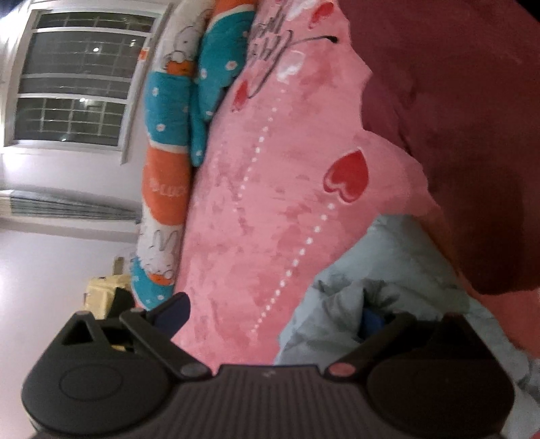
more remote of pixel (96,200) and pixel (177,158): Pixel (96,200)
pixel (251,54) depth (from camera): 0.432m
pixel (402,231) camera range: 0.138m
